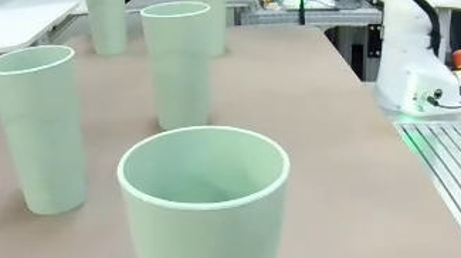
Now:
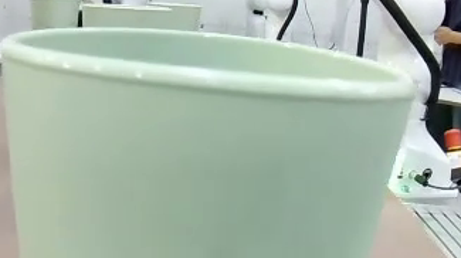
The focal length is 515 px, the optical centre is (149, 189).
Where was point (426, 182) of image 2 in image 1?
[436, 102]
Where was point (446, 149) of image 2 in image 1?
[455, 68]
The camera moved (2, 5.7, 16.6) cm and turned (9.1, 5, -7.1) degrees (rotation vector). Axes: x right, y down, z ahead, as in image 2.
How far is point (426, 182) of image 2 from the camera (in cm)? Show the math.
Match in image 1: (436, 102)
Lens distortion: too large to triangulate
Depth ≈ 82.5 cm
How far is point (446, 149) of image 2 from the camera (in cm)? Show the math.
Match in image 1: (455, 68)
Lens distortion: too large to triangulate
Depth ≈ 96.4 cm
